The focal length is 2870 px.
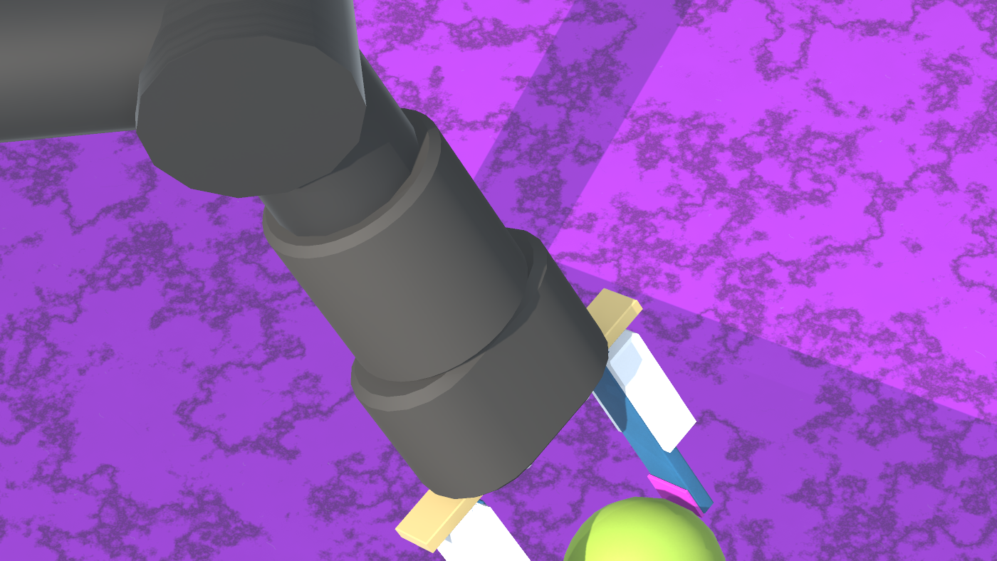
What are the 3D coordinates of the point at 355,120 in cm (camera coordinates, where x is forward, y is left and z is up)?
(93.6, 4.7, 5.2)

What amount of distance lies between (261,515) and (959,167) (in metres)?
0.701

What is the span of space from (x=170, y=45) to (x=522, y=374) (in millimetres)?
199

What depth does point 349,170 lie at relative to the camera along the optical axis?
964mm

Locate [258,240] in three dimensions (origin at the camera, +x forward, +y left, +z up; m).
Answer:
(2.508, 0.210, 0.035)

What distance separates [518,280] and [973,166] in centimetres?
157.8

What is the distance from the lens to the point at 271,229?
3.273 feet

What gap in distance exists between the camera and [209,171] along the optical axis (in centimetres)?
94.6

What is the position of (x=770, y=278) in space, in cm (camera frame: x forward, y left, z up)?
(246.1, -23.3, 0.2)

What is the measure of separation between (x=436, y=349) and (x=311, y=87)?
12.6 centimetres

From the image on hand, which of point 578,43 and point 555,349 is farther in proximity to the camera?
point 578,43

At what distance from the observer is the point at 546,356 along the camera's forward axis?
1.039m

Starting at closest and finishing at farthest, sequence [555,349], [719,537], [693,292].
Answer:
[555,349]
[719,537]
[693,292]

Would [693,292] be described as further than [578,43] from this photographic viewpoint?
No

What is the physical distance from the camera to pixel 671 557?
3.626 ft

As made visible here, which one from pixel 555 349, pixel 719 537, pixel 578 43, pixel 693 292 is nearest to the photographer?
pixel 555 349

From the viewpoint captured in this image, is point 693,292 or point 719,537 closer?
point 719,537

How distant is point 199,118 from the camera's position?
0.927 meters

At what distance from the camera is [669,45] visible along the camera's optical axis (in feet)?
8.693

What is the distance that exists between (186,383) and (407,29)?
0.453m

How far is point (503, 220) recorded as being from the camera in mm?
2514

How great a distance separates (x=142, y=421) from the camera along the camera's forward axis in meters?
2.381

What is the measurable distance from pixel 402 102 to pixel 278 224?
1.621 meters
